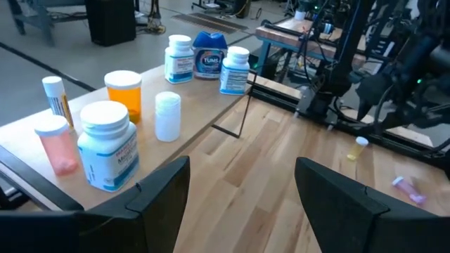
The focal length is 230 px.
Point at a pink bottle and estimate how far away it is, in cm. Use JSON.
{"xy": [52, 129], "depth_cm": 20.9}
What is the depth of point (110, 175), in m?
0.22
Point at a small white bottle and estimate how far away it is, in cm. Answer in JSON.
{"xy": [52, 81], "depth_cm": 25.2}
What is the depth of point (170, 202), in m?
0.08
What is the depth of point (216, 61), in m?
0.46
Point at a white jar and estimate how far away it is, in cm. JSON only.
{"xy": [108, 140], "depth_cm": 20.3}
